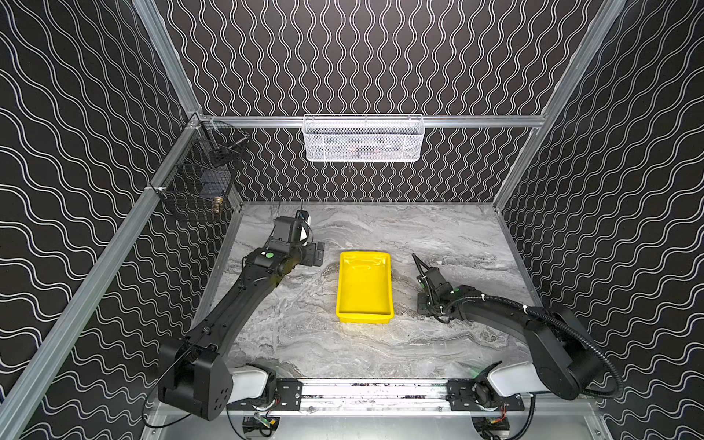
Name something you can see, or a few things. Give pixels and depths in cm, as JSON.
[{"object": "yellow plastic bin", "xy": [365, 294], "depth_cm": 93.0}, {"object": "aluminium base rail", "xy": [413, 395], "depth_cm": 77.4}]
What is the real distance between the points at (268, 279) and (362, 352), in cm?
45.1
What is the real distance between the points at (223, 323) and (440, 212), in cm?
98.4
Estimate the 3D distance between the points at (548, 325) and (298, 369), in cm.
64.7
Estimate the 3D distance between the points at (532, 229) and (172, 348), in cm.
114.0
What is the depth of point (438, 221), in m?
1.171
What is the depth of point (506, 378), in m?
0.600
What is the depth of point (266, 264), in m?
0.558
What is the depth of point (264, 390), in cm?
64.9
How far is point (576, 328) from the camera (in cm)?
46.5
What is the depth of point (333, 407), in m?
0.753
